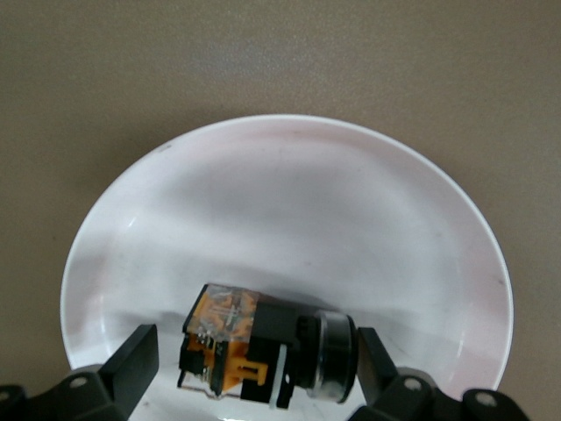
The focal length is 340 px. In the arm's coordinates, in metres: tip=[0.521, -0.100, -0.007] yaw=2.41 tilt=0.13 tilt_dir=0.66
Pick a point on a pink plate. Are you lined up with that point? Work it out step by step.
Pink plate: at (289, 218)
Spot straight below the gripper: (260, 335)
Error right in the image ≈ 0.015 m
Error up in the image ≈ 0.060 m
Image right, in the arm's axes = (cos(yaw), sin(yaw)) = (cos(2.41), sin(2.41)) = (-0.744, 0.668)
Image up, in the arm's axes = (-sin(yaw), cos(yaw)) = (-0.668, -0.744)
Move = error right × image right + error up × image up = 0.015 × (-0.744, 0.668) + 0.060 × (-0.668, -0.744) = (-0.051, -0.035) m
New position = tip + move = (0.521, -0.100) + (-0.051, -0.035) = (0.470, -0.135) m
Length of the move = √((-0.051)² + (-0.035)²) = 0.062 m
Lined up (within 0.02 m)? 0.062 ≥ 0.02, so no
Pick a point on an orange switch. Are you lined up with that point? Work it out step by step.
Orange switch: at (263, 348)
Spot straight below the gripper: (260, 335)
Error right in the image ≈ 0.004 m
Error up in the image ≈ 0.020 m (measured in the arm's xy plane; from this camera angle, the point appears below the landing spot)
Image right, in the arm's axes = (cos(yaw), sin(yaw)) = (cos(2.41), sin(2.41)) = (-0.744, 0.668)
Image up, in the arm's axes = (-sin(yaw), cos(yaw)) = (-0.668, -0.744)
Move = error right × image right + error up × image up = 0.004 × (-0.744, 0.668) + 0.020 × (-0.668, -0.744) = (-0.016, -0.012) m
New position = tip + move = (0.521, -0.100) + (-0.016, -0.012) = (0.505, -0.112) m
Length of the move = √((-0.016)² + (-0.012)²) = 0.02000 m
Lined up (within 0.02 m)? 0.02000 ≥ 0.02, so no
